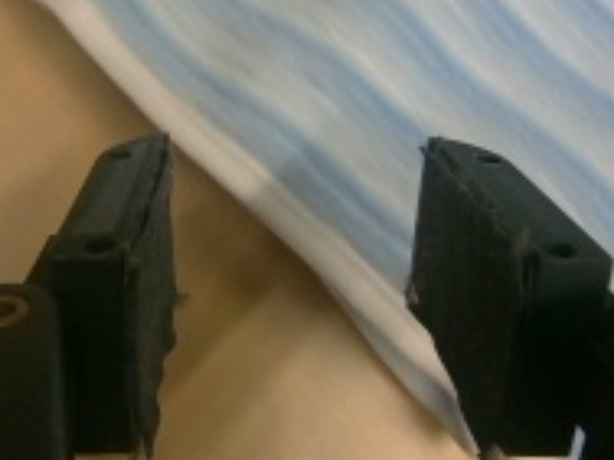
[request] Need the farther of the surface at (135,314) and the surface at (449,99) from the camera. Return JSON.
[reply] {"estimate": "surface at (449,99)"}
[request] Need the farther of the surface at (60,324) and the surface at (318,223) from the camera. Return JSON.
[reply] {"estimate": "surface at (318,223)"}
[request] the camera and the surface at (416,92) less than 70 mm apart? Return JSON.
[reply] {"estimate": false}
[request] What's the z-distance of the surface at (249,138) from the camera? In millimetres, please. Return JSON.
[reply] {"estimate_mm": 155}
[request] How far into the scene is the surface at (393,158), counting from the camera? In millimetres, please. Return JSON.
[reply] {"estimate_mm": 160}
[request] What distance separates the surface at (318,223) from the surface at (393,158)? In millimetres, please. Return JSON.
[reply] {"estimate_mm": 23}
